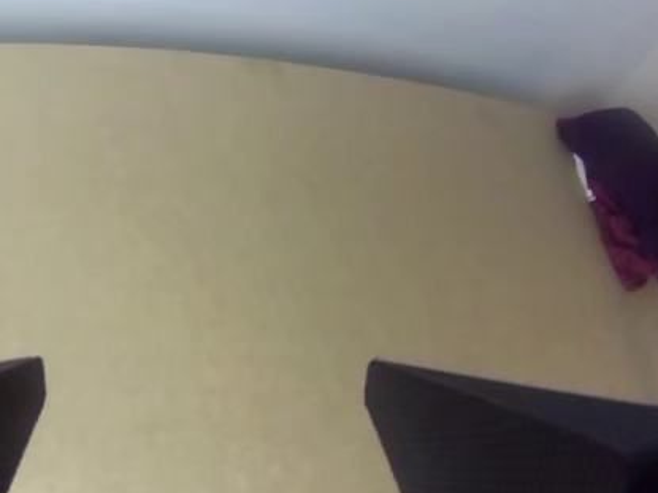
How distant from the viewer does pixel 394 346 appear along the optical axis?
40.6 centimetres

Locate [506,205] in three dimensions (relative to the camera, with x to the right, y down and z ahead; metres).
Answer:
(0.197, -0.043, 0.581)

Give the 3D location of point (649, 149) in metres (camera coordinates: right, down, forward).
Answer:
(0.509, -0.141, 0.739)

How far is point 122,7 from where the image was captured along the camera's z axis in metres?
0.497

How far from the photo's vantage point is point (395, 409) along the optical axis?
101mm

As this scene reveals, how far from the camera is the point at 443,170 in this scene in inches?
21.74

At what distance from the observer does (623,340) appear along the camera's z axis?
0.586m

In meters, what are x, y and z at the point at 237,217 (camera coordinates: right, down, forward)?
(-0.066, -0.021, 0.392)

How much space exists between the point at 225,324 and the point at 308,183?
0.500 ft

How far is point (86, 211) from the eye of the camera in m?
0.333

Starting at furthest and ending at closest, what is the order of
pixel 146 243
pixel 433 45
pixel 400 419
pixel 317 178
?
1. pixel 433 45
2. pixel 317 178
3. pixel 146 243
4. pixel 400 419

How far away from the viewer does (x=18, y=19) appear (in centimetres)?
45.1

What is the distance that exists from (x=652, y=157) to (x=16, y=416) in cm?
86.8

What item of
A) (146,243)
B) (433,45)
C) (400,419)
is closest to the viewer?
(400,419)

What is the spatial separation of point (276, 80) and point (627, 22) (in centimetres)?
75.1

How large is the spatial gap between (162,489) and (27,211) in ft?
0.635

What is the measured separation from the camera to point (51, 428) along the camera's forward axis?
0.258 metres

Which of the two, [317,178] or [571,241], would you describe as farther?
[571,241]

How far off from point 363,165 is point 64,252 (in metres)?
0.278

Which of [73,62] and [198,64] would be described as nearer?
[73,62]

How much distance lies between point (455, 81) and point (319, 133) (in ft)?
1.469

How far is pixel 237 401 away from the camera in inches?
12.70

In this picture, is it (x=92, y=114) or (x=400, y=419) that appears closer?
(x=400, y=419)
